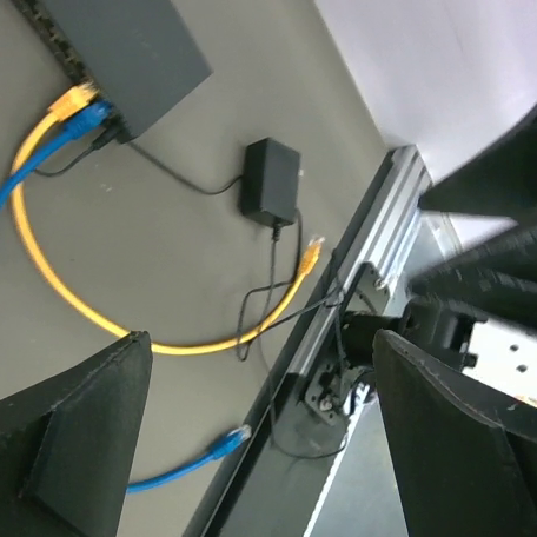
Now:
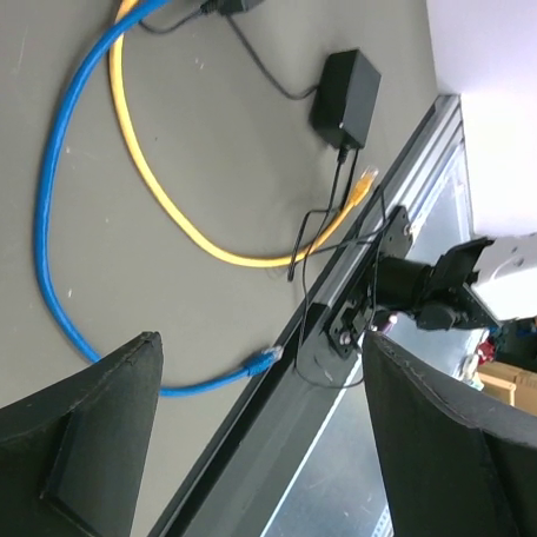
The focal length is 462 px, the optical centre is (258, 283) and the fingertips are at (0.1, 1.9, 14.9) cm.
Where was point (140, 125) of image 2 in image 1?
[51, 253]
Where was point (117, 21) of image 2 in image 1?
[12, 174]
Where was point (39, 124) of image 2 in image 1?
out of view
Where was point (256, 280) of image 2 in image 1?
[206, 366]
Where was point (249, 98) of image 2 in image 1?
[164, 204]
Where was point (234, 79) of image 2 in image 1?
[145, 192]
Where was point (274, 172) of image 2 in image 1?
[206, 263]
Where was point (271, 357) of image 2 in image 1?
[237, 437]
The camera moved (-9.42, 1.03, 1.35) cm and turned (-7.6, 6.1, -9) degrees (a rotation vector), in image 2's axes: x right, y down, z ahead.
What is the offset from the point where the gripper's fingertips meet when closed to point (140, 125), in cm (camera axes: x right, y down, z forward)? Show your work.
Match in image 1: (51, 253)
Lens distortion: small
With the camera's turn undone = (51, 253) rotated by (7.6, -6.1, 9) degrees = (-4, 148)
Shift in x = -4 − 140 = -144 px
Pixels from centre = -4 − 258 = -262 px
Depth = (focal length × move right − pixels from centre × move ahead) / shift = (462 × (-9.42) − (-262) × 1.35) / (-144) = (-4352.04 − (-353.7)) / (-144) = -3998.34 / (-144) = 27.8 cm
Right of the camera = (x − centre x) × depth / focal length = (140 − 258) × 27.8 / 462 = -7.1 cm
Down from the camera = (y − centre y) × depth / focal length = (125 − 283) × 27.8 / 462 = -9.5 cm
Offset = (right, down, depth) − fingertips = (-7.1, -9.5, 27.8) − (0.1, 1.9, 14.9) = (-7.2, -11.4, 12.9) cm
Between the fingers? no
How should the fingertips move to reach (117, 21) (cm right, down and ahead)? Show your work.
Match in image 1: (12, 174)
Lens distortion: small
With the camera's turn undone = (12, 174) rotated by (7.6, -6.1, 9) degrees = (-41, 51)
Shift in x = -41 − 117 = -158 px
Pixels from centre = -41 − 258 = -299 px
Depth = (focal length × move right − pixels from centre × move ahead) / shift = (462 × (-9.42) − (-299) × 1.35) / (-158) = (-4352.04 − (-403.65)) / (-158) = -3948.39 / (-158) = 25.0 cm
Right of the camera ≈ -7.7 cm
Down from the camera ≈ -14.4 cm
Offset = (right, down, depth) − fingertips = (-7.7, -14.4, 25.0) − (0.1, 1.9, 14.9) = (-7.8, -16.3, 10.1) cm
Between the fingers? no
